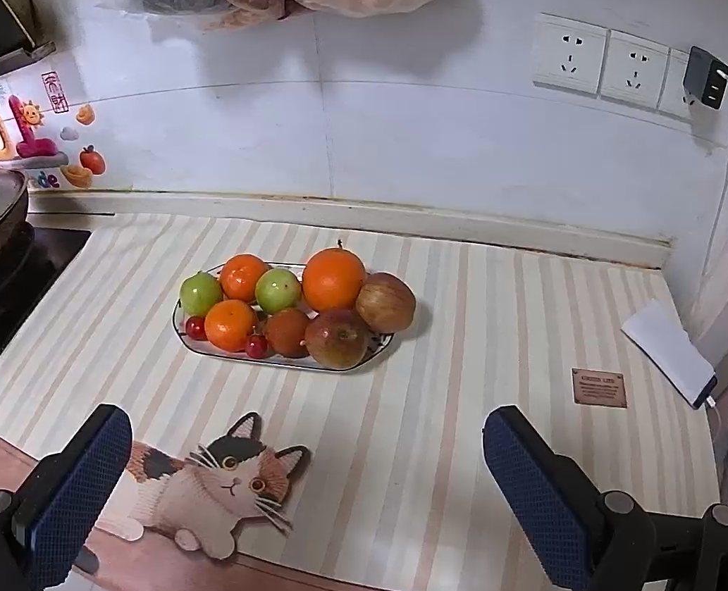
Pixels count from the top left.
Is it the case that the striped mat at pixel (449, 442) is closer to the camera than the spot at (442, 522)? no
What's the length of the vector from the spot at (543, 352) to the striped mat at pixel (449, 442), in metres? approx. 0.171 metres
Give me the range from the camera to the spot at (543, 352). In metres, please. approx. 0.507 metres
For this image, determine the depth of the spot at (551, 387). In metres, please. approx. 0.473 metres
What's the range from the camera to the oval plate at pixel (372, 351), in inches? approx. 18.8 inches
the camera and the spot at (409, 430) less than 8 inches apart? no
